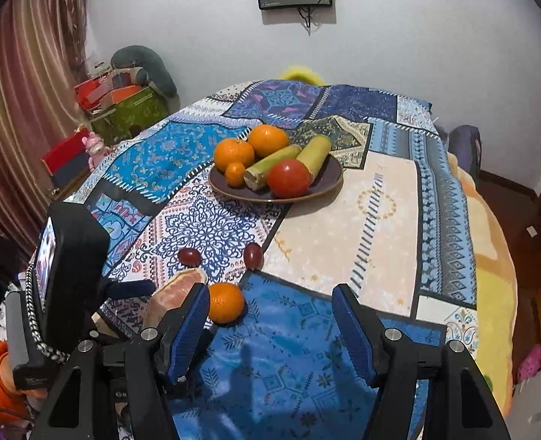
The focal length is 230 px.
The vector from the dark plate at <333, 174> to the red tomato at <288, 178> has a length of 93 mm.
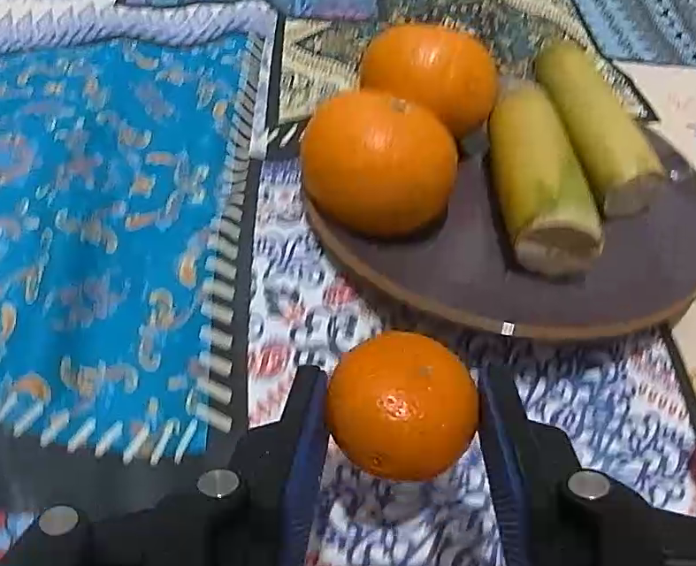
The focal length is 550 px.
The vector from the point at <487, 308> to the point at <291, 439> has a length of 110 mm.
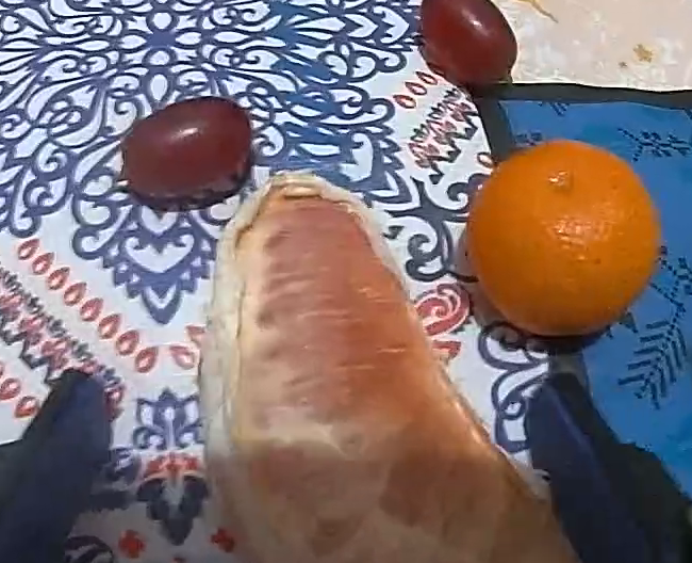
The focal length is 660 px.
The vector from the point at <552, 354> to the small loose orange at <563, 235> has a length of 28 mm.
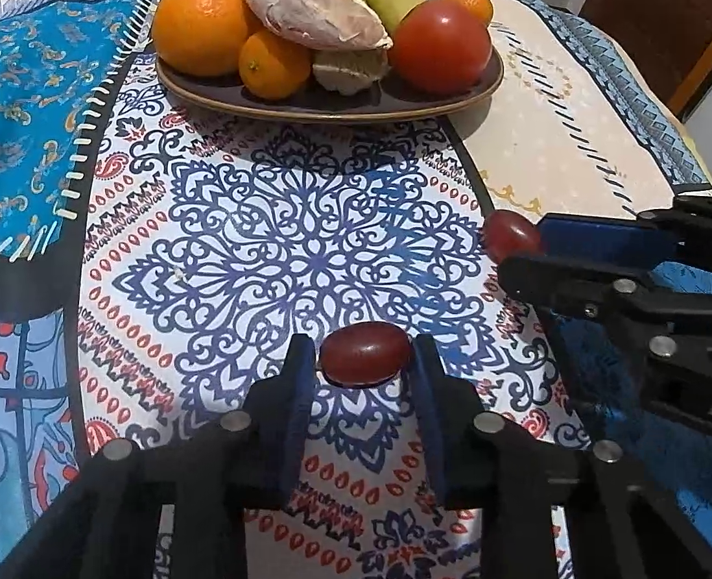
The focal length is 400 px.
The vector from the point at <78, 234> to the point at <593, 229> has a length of 200 mm.
